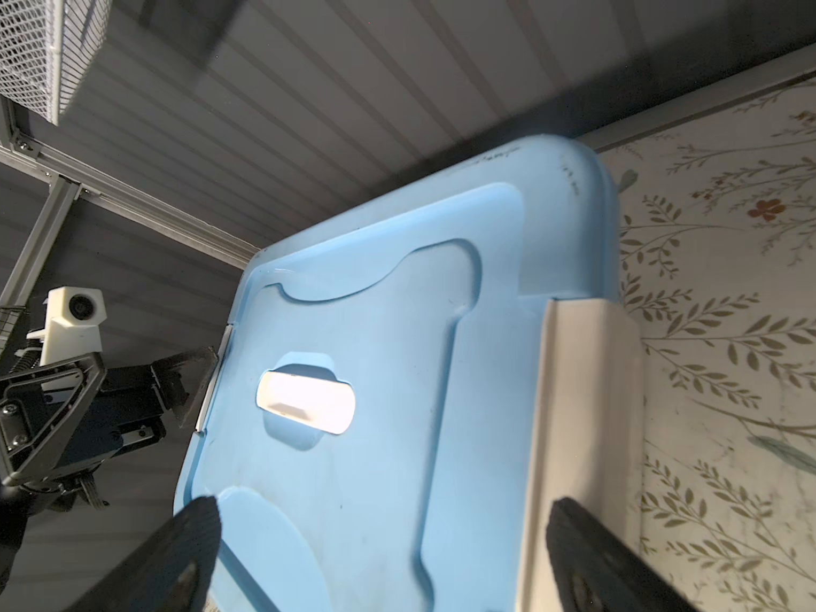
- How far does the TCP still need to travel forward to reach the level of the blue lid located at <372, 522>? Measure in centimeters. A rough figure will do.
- 3 cm.
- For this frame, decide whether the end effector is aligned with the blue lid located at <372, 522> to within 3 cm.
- No.
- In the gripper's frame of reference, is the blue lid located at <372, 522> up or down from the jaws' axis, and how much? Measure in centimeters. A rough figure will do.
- 5 cm down.
